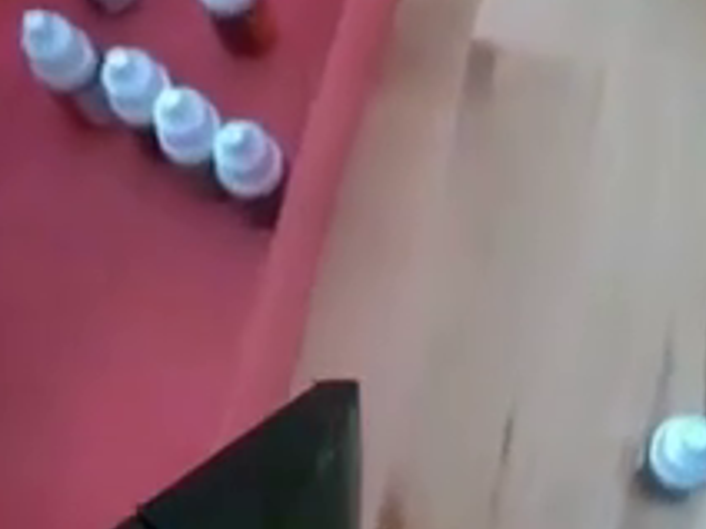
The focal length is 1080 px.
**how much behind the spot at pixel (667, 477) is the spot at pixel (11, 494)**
Something like 2.1 in.

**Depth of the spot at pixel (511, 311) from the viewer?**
Depth: 12.3 in.

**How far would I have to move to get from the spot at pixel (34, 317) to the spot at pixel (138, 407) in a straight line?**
~1.7 in

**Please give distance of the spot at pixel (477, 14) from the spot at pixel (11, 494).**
That's roughly 7.9 in.

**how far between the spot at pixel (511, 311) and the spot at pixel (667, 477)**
I'd say 2.8 in.

